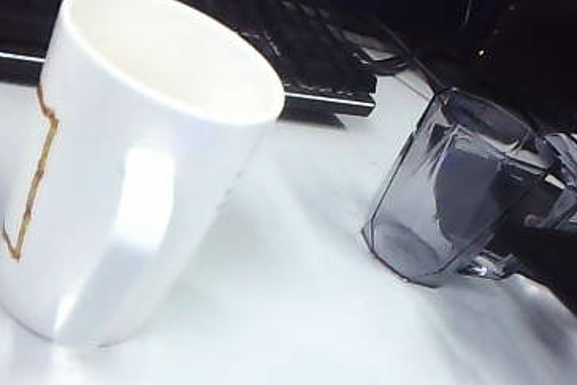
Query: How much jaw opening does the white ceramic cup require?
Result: Around 71 millimeters, I'd say.
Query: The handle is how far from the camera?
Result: The handle sits about 243 millimeters away.
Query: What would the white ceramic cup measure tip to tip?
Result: I'd guess 133 millimeters.
